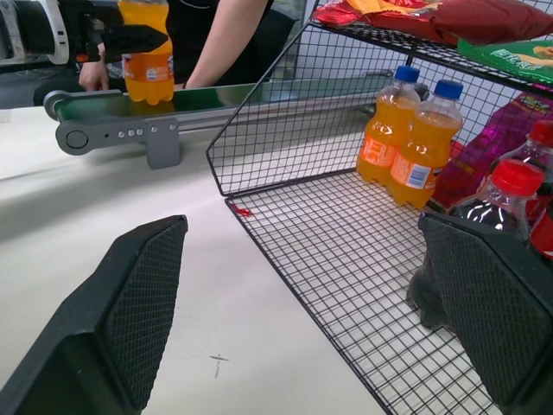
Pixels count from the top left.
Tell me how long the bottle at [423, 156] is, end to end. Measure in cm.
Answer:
15.4 centimeters
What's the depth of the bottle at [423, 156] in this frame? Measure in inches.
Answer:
15.8 inches
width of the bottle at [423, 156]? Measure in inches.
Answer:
1.9 inches
